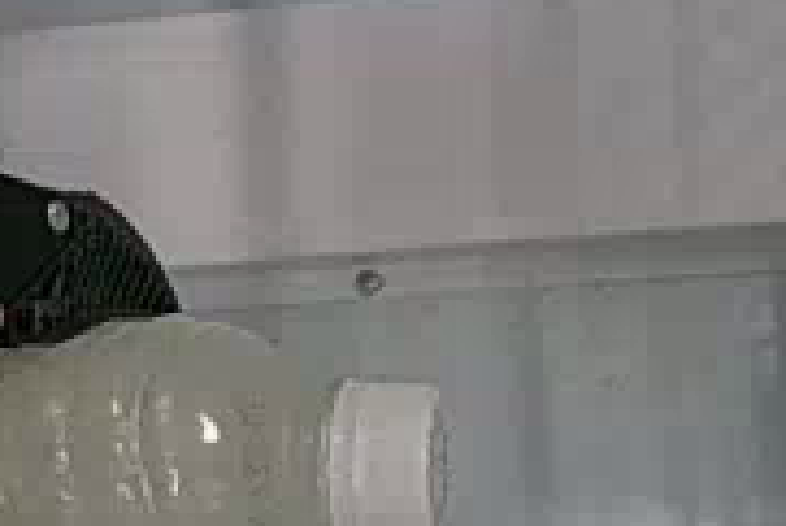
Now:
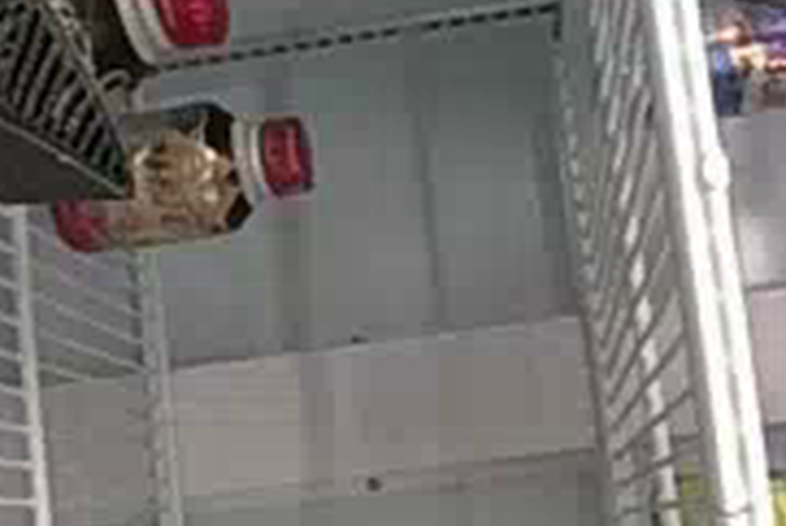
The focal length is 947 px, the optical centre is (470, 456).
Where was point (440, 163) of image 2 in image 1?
out of view
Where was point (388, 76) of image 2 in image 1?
out of view
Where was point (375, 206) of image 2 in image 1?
out of view
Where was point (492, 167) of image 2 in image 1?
out of view
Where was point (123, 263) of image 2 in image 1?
out of view
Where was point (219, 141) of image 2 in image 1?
out of view
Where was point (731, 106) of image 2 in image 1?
out of view
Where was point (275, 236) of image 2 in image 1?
out of view
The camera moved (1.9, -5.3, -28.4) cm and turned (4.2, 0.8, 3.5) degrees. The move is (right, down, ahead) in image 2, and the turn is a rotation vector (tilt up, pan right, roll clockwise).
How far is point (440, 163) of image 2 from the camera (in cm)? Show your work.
Same point in image 1: out of view, so can't triangulate
Depth ≈ 61.7 cm
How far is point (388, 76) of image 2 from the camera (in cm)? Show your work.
Same point in image 1: out of view, so can't triangulate
Depth ≈ 61.9 cm
